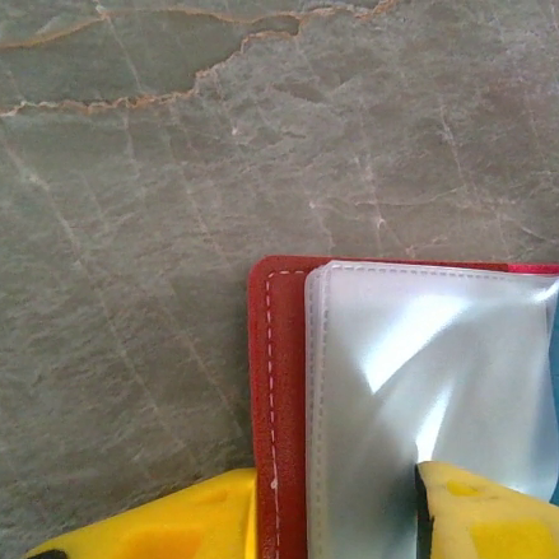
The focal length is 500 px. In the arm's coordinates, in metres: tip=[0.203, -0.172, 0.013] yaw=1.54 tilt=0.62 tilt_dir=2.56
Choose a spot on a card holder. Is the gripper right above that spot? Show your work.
Card holder: at (279, 422)
Going straight down, the gripper lands at: (345, 492)
Offset right in the picture: about -0.012 m
Offset up in the picture: about 0.014 m
Picture right, in the arm's axes = (cos(yaw), sin(yaw)) = (cos(1.54), sin(1.54)) = (0.031, 1.000)
Picture up, in the arm's axes = (-sin(yaw), cos(yaw)) = (-1.000, 0.031)
Move = offset right * picture right + offset up * picture up = -0.012 * (0.031, 1.000) + 0.014 * (-1.000, 0.031) = (-0.014, -0.012) m
New position = tip + move = (0.203, -0.172) + (-0.014, -0.012) = (0.189, -0.184) m
Length of the move = sqrt((-0.014)^2 + (-0.012)^2) = 0.018 m
Lined up (within 0.02 m)? 0.018 < 0.02, so yes
